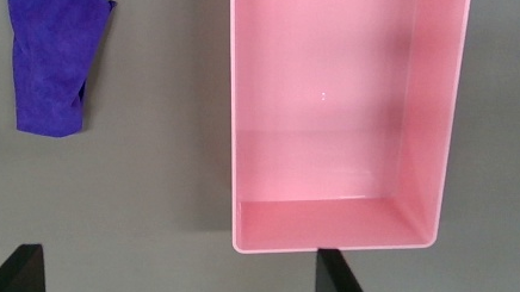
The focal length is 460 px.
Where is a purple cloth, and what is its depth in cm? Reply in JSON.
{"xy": [60, 10], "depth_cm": 53.7}
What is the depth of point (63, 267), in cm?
65.8
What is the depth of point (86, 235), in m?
0.644
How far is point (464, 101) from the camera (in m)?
0.594
